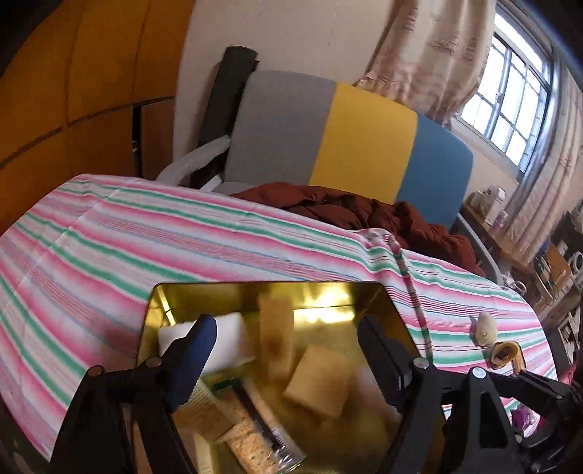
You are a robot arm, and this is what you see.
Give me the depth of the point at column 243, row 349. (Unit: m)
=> 0.213 metres
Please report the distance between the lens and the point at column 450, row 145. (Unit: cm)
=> 73.6 centimetres
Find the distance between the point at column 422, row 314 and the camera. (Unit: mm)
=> 299 millimetres
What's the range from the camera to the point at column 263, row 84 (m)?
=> 0.745 metres
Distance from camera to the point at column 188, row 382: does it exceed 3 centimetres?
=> Yes
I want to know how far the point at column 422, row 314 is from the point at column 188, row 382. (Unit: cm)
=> 34.2 centimetres
